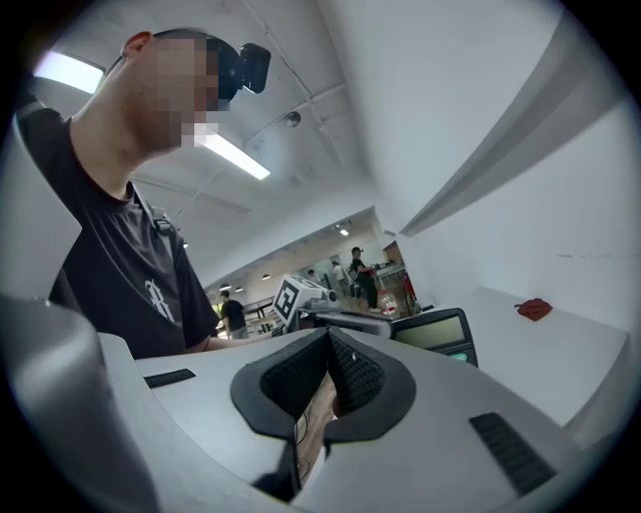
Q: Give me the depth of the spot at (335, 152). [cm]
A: 212.5 cm.
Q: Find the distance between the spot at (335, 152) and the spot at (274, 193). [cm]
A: 139.8 cm.
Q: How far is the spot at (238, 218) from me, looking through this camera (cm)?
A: 297.4 cm.
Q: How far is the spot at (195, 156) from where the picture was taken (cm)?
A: 136.3 cm.
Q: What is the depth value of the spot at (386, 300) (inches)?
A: 79.3 in.
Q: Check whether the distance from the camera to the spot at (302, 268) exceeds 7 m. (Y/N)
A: N.
